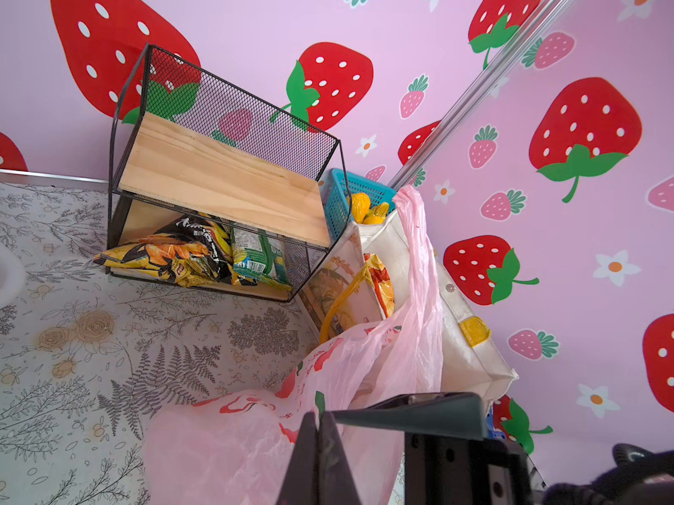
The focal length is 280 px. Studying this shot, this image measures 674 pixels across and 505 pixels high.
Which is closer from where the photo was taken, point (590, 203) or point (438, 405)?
point (438, 405)

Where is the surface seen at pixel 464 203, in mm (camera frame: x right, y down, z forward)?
(341, -120, 796)

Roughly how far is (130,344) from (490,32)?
2.883 feet

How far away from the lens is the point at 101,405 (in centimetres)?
31.2

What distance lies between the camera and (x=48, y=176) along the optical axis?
0.445 meters

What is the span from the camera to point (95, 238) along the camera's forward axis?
1.359 feet

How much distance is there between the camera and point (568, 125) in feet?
2.093

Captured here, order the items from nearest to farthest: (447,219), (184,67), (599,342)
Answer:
(184,67) < (599,342) < (447,219)

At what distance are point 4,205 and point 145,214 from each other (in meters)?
0.171

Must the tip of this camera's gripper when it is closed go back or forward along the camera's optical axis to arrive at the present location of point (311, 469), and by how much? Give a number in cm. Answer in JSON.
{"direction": "back", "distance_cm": 2.5}

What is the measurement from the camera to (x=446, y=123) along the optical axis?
31.79 inches

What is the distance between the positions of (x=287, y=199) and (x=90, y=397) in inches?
13.86

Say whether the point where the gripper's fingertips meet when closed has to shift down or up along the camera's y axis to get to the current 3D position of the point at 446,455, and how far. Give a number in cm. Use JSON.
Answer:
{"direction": "down", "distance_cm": 6.4}

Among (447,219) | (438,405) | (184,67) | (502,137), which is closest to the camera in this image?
(438,405)

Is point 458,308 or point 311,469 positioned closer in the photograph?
point 311,469

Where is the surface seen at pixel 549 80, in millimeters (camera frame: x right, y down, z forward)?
(458, -348, 662)

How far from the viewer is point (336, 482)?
0.062 m

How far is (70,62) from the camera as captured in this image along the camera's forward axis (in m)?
0.364

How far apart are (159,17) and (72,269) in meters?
0.346

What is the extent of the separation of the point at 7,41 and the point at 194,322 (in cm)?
39.6

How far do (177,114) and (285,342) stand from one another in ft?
1.356

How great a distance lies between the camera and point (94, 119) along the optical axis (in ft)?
1.389

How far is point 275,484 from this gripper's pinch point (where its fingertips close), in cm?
19.5

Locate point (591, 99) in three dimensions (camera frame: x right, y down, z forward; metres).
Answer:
(0.505, -0.283, 0.613)

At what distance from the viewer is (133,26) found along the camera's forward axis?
0.370 metres

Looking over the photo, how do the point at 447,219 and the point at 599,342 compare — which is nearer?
the point at 599,342

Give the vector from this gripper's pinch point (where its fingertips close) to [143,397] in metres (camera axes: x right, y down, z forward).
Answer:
(-0.241, 0.119, 0.247)
